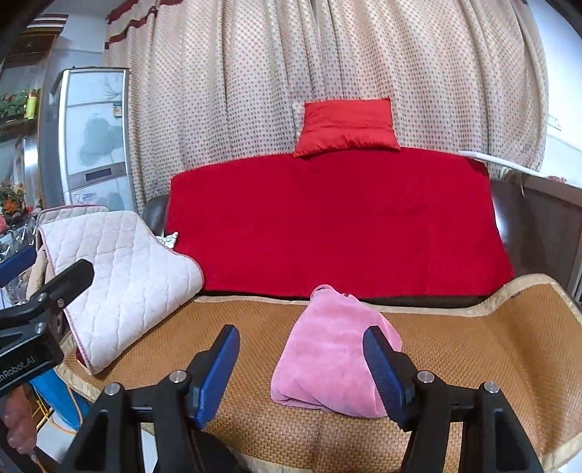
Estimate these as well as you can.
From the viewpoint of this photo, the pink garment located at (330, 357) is 37.8 cm away.
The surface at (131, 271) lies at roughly 76.4 cm from the camera.
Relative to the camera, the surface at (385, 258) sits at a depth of 72.7 cm.
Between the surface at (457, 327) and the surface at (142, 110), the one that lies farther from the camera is the surface at (142, 110).
